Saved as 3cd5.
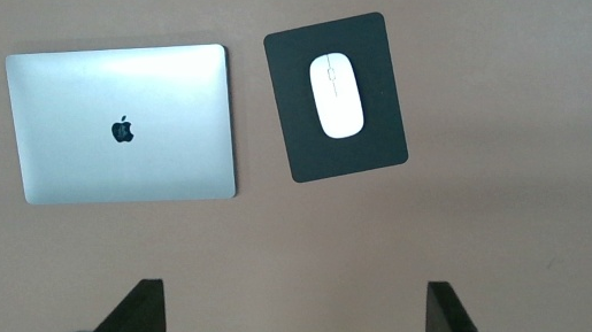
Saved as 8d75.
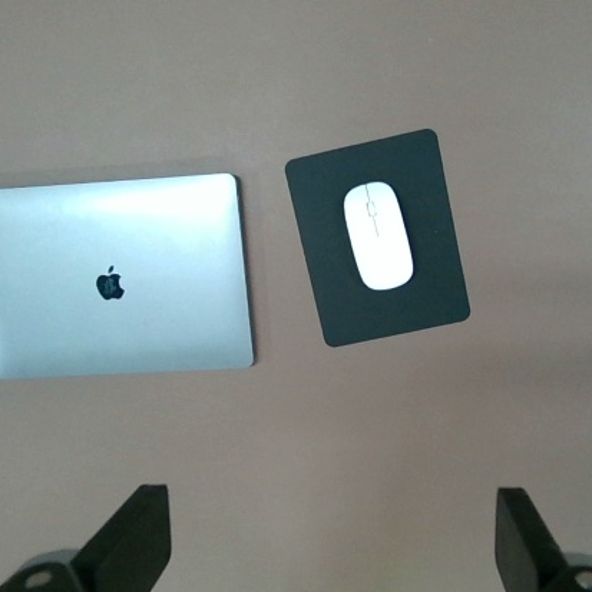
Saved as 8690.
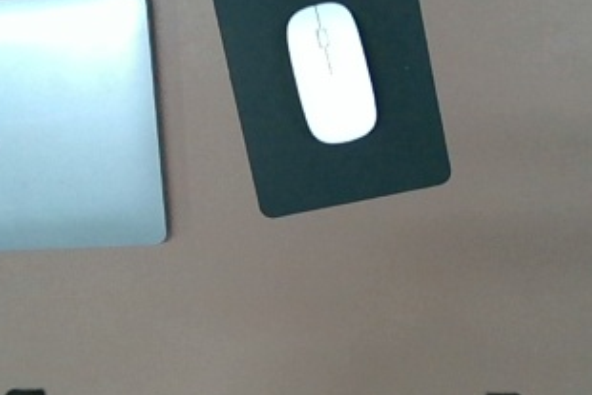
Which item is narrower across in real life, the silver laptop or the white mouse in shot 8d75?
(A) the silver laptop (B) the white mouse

B

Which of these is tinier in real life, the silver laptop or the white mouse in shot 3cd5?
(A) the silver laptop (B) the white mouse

B

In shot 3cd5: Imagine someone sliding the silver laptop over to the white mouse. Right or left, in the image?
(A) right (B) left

A

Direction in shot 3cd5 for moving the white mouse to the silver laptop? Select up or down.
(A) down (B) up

A

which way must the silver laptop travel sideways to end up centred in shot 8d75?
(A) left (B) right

B

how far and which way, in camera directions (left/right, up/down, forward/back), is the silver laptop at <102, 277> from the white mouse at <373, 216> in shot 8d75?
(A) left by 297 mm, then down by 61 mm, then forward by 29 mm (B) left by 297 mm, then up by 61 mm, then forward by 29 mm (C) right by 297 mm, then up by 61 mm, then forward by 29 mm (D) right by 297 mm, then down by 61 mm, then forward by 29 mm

A

